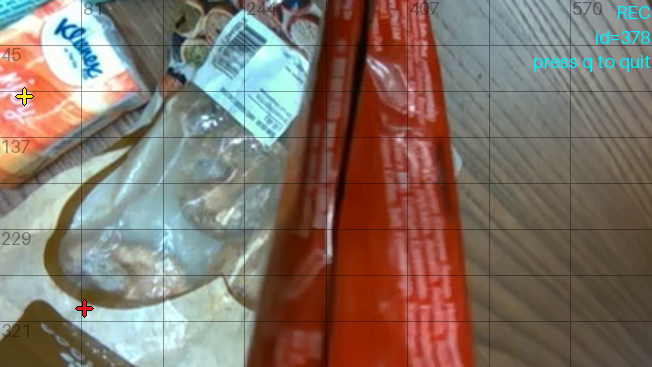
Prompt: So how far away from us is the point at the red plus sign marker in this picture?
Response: I'd say 0.232 m.

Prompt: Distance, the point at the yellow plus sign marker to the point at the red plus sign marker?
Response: 0.088 m or so.

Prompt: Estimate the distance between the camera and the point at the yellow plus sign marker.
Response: About 0.227 m from the camera.

